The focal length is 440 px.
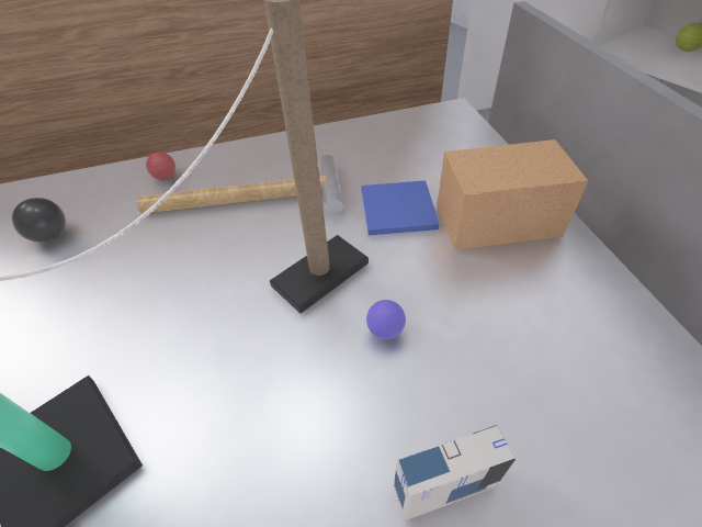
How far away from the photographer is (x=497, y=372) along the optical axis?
451 millimetres

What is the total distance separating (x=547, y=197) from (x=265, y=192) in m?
0.377

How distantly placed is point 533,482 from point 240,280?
0.382 meters

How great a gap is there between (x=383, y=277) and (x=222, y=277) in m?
0.204

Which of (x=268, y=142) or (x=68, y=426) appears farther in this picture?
(x=268, y=142)

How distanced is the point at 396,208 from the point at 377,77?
1.310 ft

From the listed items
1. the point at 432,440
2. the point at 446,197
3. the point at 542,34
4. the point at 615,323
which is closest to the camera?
the point at 432,440

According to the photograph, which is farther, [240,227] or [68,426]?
[240,227]

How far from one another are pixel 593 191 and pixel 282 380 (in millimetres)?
537

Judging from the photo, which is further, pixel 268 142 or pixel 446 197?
pixel 268 142

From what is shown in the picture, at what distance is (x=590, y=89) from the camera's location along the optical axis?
24.43 inches

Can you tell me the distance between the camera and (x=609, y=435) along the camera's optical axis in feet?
1.327

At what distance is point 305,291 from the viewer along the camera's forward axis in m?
0.513

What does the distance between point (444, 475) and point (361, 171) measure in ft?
1.574

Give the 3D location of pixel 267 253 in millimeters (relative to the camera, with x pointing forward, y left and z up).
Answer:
(578, 111, 14)

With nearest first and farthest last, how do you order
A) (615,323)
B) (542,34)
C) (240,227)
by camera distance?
(615,323)
(240,227)
(542,34)

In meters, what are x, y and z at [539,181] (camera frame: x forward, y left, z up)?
(0.509, -0.220, 0.096)

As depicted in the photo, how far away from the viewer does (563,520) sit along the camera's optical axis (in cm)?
36.0

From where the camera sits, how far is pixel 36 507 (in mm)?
369

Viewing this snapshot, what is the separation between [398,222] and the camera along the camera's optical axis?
593mm

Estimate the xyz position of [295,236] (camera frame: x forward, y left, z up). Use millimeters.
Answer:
(597, 76, 37)

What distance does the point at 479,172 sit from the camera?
525 mm

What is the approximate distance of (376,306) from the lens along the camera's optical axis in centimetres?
46.3
